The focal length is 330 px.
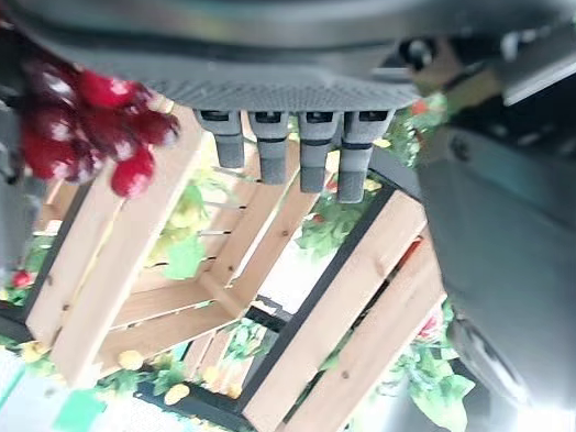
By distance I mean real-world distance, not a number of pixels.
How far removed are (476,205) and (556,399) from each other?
51mm

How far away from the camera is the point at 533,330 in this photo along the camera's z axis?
0.073 meters

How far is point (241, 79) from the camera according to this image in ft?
0.217

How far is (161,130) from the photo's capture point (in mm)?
181

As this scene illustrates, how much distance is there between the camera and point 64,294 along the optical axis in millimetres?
423

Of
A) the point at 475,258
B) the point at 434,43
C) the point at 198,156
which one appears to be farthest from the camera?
the point at 198,156

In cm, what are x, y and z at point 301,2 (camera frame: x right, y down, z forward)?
(0.2, -3.0, 4.7)

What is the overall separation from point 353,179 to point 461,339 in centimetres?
8.5

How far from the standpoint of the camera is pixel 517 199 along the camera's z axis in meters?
0.061

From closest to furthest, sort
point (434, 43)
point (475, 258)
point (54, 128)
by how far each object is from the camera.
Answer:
point (434, 43) → point (475, 258) → point (54, 128)

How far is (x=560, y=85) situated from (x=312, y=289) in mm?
470

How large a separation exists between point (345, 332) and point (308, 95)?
46.6cm

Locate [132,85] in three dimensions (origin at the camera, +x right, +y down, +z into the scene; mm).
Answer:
(-75, -63, 161)

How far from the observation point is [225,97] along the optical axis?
7.7 centimetres

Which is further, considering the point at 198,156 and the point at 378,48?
the point at 198,156

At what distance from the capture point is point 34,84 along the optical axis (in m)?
0.145

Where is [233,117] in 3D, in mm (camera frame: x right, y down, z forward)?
(-21, -38, 129)

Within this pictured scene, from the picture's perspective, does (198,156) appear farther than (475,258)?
Yes

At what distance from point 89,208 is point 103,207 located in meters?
0.025

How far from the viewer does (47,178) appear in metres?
0.163

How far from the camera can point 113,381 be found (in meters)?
0.483

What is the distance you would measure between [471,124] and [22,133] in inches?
6.89

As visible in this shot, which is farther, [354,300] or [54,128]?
[354,300]
